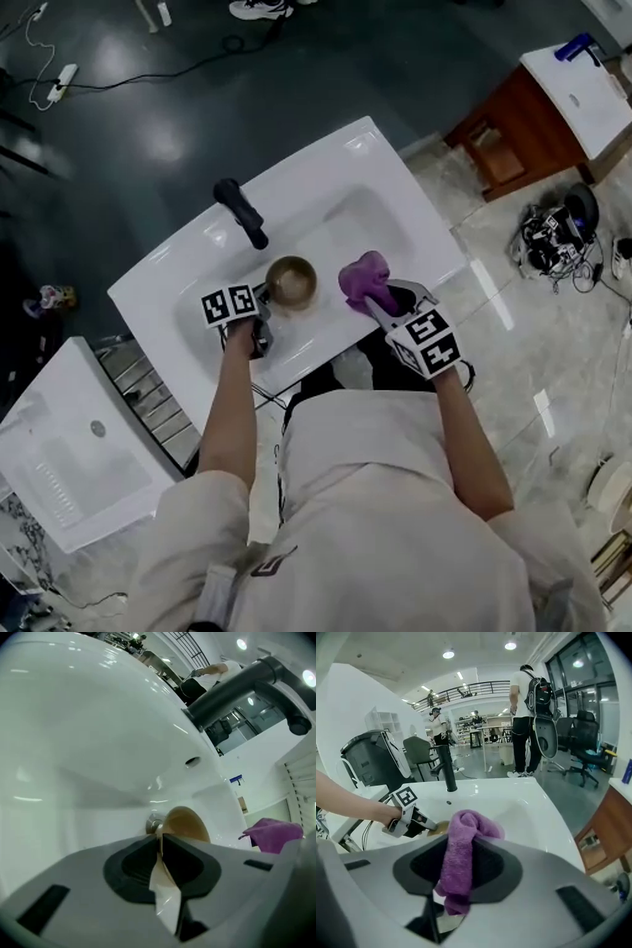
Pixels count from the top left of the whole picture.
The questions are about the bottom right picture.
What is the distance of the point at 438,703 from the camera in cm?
337.7

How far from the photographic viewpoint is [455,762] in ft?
7.172

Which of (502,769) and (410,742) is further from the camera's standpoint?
(502,769)

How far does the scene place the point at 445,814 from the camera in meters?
0.297

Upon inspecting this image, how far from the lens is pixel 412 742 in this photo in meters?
0.961

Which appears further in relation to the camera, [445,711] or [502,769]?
[445,711]

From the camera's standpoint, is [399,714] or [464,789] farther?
[399,714]

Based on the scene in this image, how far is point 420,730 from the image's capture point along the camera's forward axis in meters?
2.685

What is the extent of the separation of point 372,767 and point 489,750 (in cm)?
293.0

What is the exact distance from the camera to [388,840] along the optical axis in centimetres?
19.9

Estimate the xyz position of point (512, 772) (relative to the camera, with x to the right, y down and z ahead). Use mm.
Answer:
(623, -277, 1463)

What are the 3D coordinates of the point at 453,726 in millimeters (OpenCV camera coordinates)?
(-877, -3089, 3877)

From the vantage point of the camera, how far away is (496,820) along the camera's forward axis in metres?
0.260

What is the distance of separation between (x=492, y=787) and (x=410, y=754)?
1314 millimetres

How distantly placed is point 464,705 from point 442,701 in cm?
113.3

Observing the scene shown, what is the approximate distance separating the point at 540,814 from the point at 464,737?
15.273 ft

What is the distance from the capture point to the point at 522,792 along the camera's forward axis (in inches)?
12.97

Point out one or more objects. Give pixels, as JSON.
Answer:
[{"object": "purple cloth", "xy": [464, 848]}]
